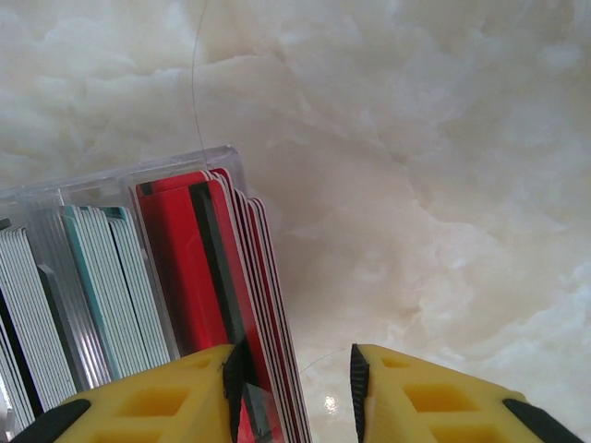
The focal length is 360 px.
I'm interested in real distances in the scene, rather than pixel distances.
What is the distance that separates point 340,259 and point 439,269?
47 mm

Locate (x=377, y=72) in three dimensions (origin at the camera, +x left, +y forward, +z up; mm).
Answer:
(-34, 152, 64)

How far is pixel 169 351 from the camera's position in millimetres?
102

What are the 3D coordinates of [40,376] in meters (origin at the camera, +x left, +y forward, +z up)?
(0.079, 0.110, -0.046)

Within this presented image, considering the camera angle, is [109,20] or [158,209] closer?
[158,209]

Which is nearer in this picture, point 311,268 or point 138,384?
point 138,384

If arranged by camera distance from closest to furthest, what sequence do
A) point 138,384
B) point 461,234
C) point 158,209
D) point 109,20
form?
point 138,384
point 158,209
point 109,20
point 461,234

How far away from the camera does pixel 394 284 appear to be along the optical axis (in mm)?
169

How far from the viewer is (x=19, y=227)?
0.11 metres

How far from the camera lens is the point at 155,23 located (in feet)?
0.47

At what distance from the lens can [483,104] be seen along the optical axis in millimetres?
157

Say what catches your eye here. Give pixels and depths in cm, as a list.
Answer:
- teal cards (115, 287): 9.7 cm
- outer red cards (199, 278): 9.5 cm

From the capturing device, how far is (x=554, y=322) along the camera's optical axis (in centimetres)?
17.7

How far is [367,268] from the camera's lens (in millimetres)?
167

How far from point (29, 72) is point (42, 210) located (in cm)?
7.9

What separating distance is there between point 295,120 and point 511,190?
103mm

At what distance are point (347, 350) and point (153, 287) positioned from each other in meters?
0.11

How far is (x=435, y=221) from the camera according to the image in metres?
0.17
